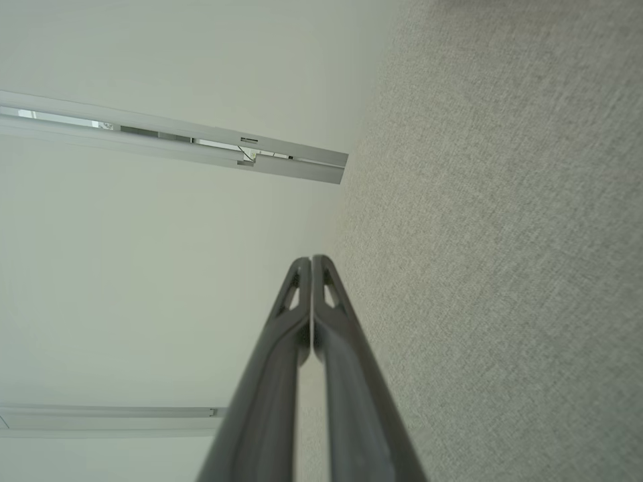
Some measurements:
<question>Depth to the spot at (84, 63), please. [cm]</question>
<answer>56.3 cm</answer>
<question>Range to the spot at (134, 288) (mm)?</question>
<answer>866 mm</answer>
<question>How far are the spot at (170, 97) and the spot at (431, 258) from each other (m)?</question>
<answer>0.613 m</answer>
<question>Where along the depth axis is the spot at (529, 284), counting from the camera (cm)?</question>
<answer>15.6 cm</answer>
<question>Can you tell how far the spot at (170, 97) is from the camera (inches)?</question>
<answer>24.4 in</answer>
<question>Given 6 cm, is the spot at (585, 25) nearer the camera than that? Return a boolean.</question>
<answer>False</answer>
